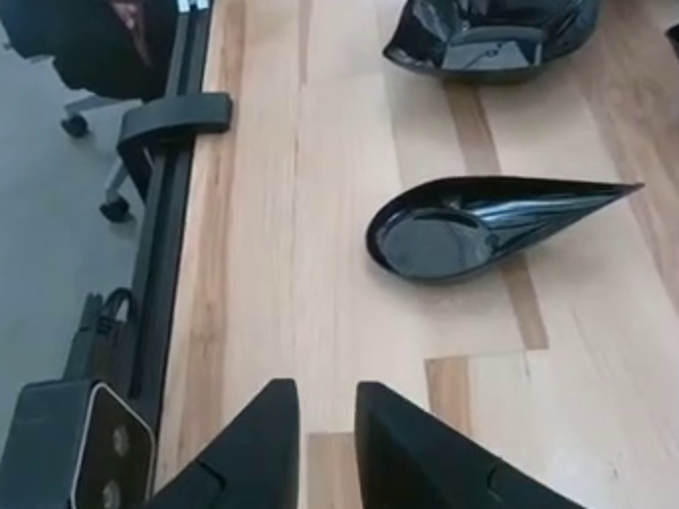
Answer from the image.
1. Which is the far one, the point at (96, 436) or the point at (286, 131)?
The point at (286, 131).
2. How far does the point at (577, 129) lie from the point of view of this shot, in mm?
Around 303 mm.
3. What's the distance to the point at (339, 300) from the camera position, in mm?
Around 265 mm.
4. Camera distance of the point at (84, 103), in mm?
Around 1901 mm.
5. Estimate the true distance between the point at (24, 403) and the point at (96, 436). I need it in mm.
Around 26 mm.
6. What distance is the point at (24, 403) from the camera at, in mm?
Around 187 mm.
